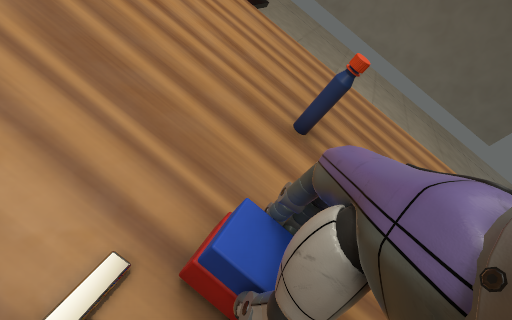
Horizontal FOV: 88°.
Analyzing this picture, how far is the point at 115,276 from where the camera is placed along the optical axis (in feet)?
0.537

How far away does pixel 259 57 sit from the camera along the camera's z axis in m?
0.494

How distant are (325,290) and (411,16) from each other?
6.526 meters

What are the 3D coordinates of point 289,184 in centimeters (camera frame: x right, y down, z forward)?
(2.2, 1.6, 17.2)

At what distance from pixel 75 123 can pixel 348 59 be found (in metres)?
4.353

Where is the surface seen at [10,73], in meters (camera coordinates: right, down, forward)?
(-0.202, -0.071, 0.218)

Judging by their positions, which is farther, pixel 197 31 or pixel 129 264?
pixel 197 31

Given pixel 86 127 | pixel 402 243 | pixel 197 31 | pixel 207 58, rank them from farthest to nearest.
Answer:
1. pixel 197 31
2. pixel 207 58
3. pixel 86 127
4. pixel 402 243

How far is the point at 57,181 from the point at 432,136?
451.8 cm

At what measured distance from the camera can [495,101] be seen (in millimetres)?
5336

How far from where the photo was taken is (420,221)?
0.061m

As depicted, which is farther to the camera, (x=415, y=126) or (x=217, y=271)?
(x=415, y=126)

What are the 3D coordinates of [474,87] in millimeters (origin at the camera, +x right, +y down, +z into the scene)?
(4420, -1466, 5347)

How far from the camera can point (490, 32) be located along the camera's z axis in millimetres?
4833

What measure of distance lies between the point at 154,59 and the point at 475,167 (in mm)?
5049

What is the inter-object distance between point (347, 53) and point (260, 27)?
13.564 ft

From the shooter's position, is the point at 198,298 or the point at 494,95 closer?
the point at 198,298

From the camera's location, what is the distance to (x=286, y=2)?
4.172m

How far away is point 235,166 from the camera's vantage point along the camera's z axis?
0.943ft

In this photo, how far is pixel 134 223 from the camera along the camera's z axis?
7.74 inches

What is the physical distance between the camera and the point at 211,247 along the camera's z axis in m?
0.150

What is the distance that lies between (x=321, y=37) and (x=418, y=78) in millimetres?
2987

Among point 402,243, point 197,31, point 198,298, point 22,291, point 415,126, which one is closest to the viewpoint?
point 402,243
